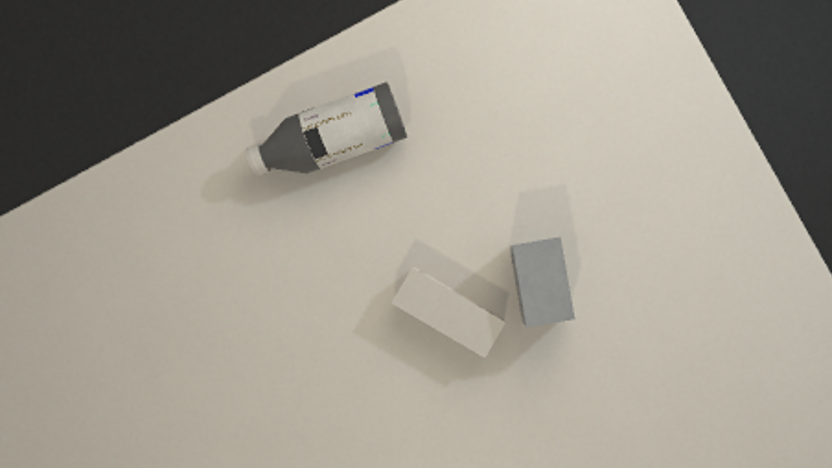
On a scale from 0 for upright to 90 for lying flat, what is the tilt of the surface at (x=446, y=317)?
90 degrees
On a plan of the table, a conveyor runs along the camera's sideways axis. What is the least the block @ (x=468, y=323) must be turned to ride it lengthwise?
30 degrees
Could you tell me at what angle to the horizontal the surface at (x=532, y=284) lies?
0 degrees
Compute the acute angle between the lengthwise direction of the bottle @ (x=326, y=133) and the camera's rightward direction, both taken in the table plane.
20 degrees
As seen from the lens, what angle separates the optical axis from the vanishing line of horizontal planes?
86 degrees
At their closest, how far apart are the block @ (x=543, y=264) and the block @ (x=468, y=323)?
1.8 cm
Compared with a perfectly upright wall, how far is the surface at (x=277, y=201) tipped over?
90 degrees
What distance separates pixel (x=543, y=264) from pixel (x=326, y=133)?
24.7 cm
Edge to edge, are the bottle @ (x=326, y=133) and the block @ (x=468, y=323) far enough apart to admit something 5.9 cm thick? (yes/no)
yes
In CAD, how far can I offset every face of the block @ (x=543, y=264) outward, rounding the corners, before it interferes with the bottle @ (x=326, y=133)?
15.2 cm
